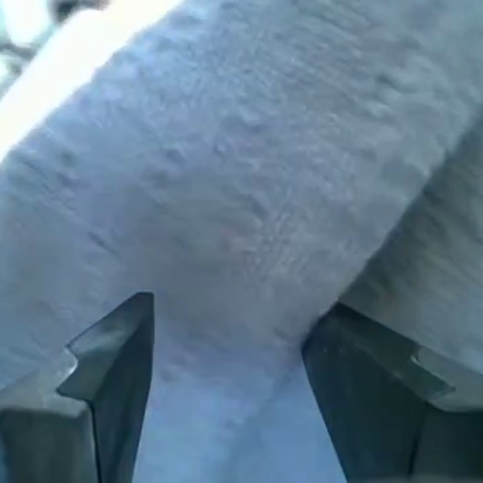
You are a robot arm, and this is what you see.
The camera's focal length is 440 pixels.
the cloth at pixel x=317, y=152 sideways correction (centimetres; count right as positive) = +2
